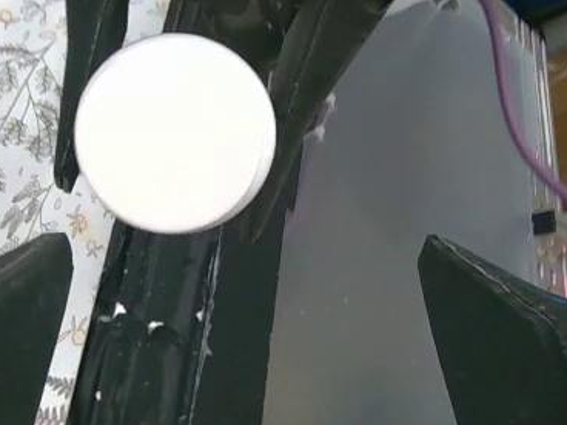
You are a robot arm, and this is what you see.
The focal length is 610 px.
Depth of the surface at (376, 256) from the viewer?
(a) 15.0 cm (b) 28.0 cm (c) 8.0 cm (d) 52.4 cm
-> d
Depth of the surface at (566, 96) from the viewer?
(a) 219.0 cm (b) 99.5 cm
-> a
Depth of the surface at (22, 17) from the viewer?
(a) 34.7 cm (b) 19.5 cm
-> a
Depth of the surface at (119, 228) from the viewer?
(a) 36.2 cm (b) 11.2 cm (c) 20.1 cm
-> a
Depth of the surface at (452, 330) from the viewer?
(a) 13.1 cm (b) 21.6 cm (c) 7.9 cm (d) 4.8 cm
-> a
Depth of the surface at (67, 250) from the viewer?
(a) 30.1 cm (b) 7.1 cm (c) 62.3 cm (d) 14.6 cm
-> d
